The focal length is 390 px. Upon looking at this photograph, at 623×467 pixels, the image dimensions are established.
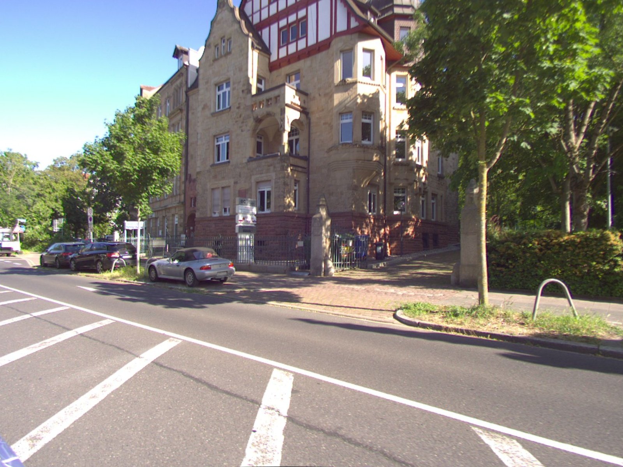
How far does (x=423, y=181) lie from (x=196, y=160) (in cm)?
1746

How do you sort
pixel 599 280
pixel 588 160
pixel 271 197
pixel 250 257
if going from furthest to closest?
pixel 271 197, pixel 250 257, pixel 588 160, pixel 599 280

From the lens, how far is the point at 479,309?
9.51m

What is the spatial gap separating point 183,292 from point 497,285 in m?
9.84

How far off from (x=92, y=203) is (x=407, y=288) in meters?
66.7

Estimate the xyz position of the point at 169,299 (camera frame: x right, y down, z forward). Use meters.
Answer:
(-4.47, 2.01, 11.96)

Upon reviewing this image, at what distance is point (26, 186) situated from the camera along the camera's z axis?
54.3 meters

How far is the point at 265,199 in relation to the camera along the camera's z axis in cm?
2340

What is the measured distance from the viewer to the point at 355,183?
22.0m

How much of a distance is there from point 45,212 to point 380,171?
4466 centimetres

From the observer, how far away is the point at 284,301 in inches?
443

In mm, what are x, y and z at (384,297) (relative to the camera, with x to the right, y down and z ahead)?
(2134, 1817, 11529)

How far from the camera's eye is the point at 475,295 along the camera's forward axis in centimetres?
1162

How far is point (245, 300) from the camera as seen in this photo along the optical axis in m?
11.6

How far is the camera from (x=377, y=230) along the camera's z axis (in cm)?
2379

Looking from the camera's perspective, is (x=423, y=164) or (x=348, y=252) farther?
(x=423, y=164)

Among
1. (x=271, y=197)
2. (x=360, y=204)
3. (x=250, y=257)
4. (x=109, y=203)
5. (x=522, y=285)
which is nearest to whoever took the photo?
(x=522, y=285)

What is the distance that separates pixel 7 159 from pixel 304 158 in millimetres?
57938

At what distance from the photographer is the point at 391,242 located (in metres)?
25.1

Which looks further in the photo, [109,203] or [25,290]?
[109,203]

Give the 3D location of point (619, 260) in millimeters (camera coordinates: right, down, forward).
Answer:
(7534, 637, 10039)

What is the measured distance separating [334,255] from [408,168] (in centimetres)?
1163

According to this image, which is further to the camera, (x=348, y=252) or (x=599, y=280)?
(x=348, y=252)
